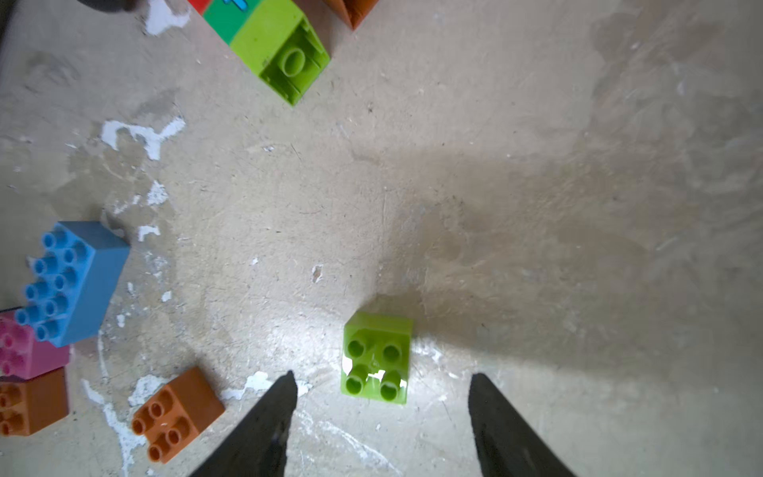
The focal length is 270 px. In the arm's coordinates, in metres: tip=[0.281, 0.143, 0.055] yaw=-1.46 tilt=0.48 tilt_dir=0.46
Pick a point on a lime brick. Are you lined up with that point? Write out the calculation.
Lime brick: at (377, 335)
Spot straight below the gripper: (390, 358)
Gap right in the image ≈ -0.006 m
Gap up in the image ≈ 0.008 m
Image right, in the arm's axes = (cos(yaw), sin(yaw)) = (cos(-1.46), sin(-1.46)) = (0.111, -0.994)
Image up, in the arm's axes = (-sin(yaw), cos(yaw)) = (0.994, 0.111)
Move = gap right × image right + gap up × image up = -0.006 × (0.111, -0.994) + 0.008 × (0.994, 0.111) = (0.007, 0.007) m
Target = tip + move = (0.281, 0.143) + (0.007, 0.007) = (0.288, 0.150) m
Length of the move = √(0.007² + 0.007²) = 0.010 m
Lined up (within 0.02 m)? 0.010 < 0.02, so yes
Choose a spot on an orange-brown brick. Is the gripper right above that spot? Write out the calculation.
Orange-brown brick: at (184, 408)
Spot straight below the gripper: (390, 358)
Gap right in the image ≈ -0.115 m
Gap up in the image ≈ -0.039 m
Image right, in the arm's axes = (cos(yaw), sin(yaw)) = (cos(-1.46), sin(-1.46)) = (0.111, -0.994)
Image up, in the arm's axes = (-sin(yaw), cos(yaw)) = (0.994, 0.111)
Move = gap right × image right + gap up × image up = -0.115 × (0.111, -0.994) + (-0.039) × (0.994, 0.111) = (-0.052, 0.110) m
Target = tip + move = (0.281, 0.143) + (-0.052, 0.110) = (0.229, 0.253) m
Length of the move = √((-0.052)² + 0.110²) = 0.122 m
Lined up (within 0.02 m)? 0.122 ≥ 0.02, so no
